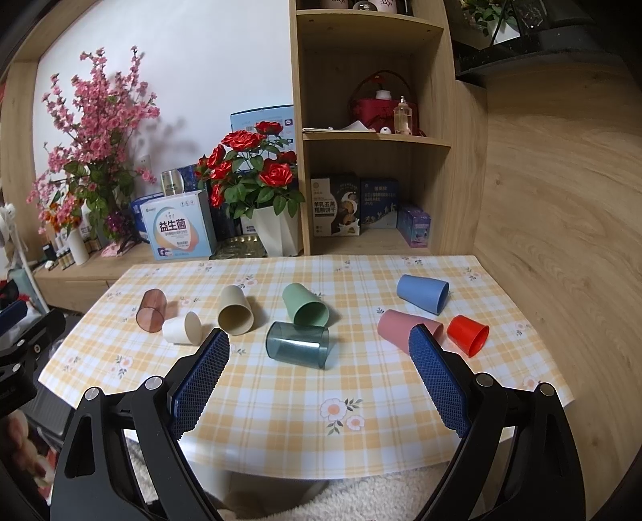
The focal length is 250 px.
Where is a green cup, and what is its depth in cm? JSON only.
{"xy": [299, 303], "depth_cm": 44.6}
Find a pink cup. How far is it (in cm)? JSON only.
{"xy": [395, 324], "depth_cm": 40.4}
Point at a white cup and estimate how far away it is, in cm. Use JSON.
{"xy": [181, 330], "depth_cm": 40.7}
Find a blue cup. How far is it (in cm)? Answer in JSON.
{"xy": [429, 293], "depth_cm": 47.4}
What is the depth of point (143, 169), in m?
0.879
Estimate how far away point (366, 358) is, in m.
0.407
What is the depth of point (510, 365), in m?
0.334
